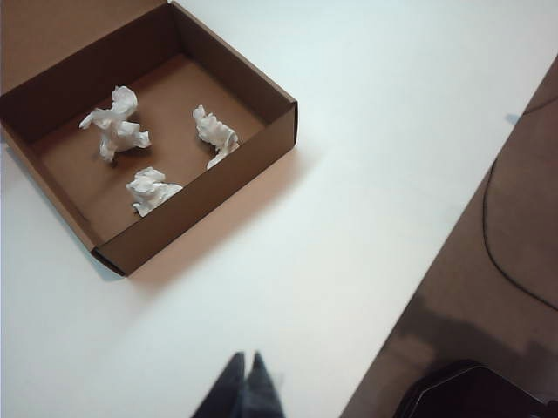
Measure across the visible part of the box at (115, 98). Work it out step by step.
Real span ~ 20.3 cm
Endpoints: (27, 167), (207, 29)
Span in pixels = sqrt((207 - 27)**2 + (167 - 29)**2) = 227 px
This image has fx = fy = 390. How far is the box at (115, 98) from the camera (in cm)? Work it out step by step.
Depth = focal length * real span / span in pixels = 390 * 20.3 / 227 = 34.9 cm
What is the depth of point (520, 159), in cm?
125.0
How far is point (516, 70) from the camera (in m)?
0.438
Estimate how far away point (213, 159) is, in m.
0.377
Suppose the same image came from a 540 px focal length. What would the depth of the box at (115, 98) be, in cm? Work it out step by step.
Depth = focal length * real span / span in pixels = 540 * 20.3 / 227 = 48.3 cm
